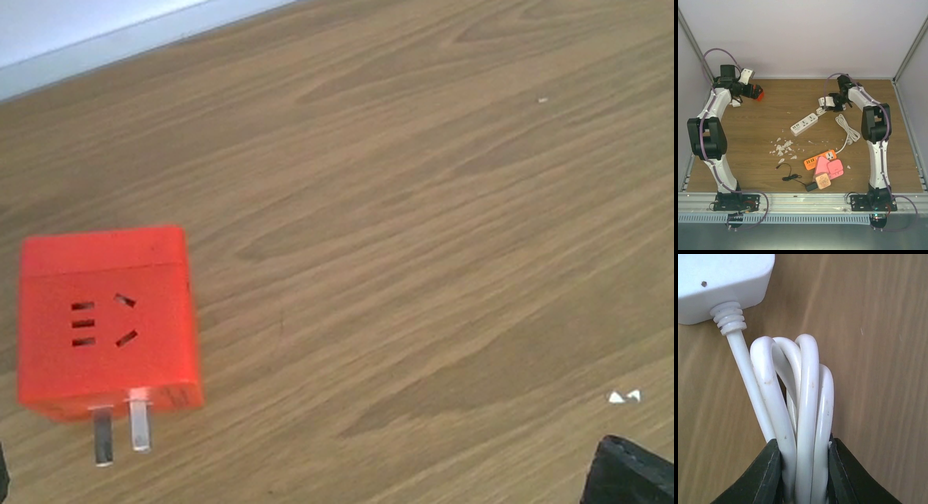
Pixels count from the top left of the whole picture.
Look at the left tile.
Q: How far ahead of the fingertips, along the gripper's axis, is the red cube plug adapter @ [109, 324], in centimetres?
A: 10.8
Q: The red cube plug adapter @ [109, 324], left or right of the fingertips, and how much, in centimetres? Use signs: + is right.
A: -6.1
